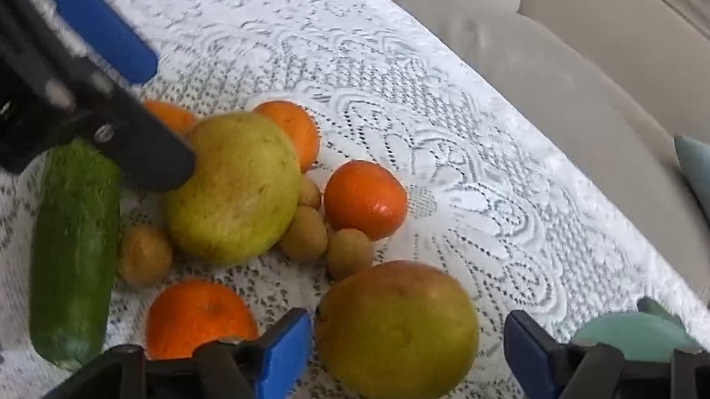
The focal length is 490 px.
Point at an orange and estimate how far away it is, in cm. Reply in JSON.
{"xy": [365, 199], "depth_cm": 24.9}
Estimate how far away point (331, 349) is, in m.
0.182
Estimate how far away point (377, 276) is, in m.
0.192
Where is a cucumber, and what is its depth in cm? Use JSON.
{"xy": [79, 213], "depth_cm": 15.0}
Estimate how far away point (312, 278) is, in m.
0.238
